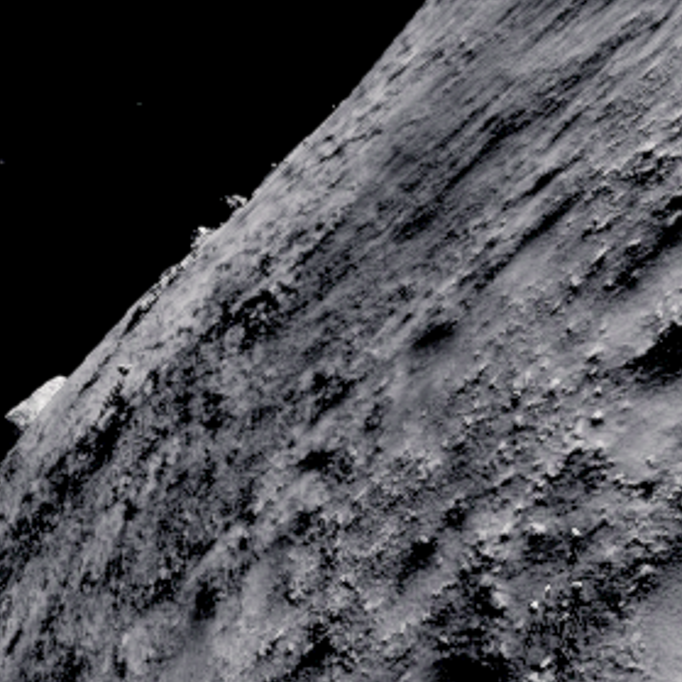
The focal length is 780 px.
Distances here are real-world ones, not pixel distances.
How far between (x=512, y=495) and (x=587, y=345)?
1.02 metres

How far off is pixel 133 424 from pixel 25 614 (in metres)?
5.88

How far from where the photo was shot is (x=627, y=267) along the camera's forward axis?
5.31m

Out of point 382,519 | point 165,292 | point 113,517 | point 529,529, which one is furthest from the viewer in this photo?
point 165,292

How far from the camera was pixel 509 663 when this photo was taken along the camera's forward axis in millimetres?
4278

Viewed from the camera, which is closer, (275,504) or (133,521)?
(275,504)

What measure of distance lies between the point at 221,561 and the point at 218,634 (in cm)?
161

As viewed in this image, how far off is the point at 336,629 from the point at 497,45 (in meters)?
11.7

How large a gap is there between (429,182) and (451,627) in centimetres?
892

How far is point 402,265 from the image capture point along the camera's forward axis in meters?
11.3

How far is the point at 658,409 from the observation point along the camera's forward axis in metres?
4.26

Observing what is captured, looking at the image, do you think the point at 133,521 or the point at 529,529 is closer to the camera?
the point at 529,529

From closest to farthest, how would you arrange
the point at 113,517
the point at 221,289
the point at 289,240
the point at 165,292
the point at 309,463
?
1. the point at 309,463
2. the point at 113,517
3. the point at 289,240
4. the point at 221,289
5. the point at 165,292

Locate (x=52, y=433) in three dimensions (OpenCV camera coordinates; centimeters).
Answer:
(-1539, 477, 4173)

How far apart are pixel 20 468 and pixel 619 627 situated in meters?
43.6

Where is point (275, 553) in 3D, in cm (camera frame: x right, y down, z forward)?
(-74, 207, 864)

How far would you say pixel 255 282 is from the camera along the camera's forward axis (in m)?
20.8

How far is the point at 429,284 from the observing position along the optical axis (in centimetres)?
965

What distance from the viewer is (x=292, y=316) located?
50.1 ft

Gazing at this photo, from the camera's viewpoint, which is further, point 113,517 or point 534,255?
point 113,517

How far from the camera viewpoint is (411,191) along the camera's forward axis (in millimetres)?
13482

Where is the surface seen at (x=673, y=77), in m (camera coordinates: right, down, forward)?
(2.74, -2.23, 6.64)

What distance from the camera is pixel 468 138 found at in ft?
40.8
